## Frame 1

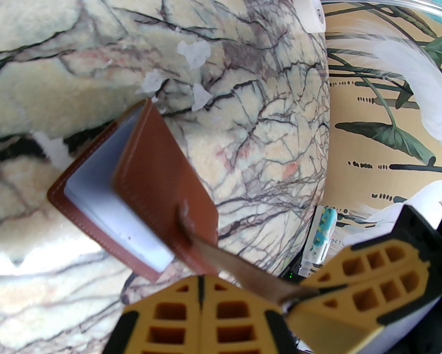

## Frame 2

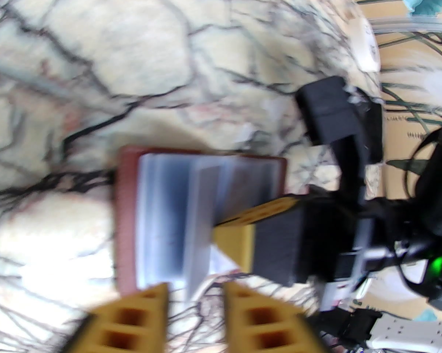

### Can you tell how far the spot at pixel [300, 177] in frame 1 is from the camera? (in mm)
378

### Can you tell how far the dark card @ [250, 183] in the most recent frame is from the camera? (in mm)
200

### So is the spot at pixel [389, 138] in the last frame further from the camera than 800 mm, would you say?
No

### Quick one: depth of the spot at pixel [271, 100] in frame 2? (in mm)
214

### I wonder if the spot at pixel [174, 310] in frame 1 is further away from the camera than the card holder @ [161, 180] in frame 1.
No

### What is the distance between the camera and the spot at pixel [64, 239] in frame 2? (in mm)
117

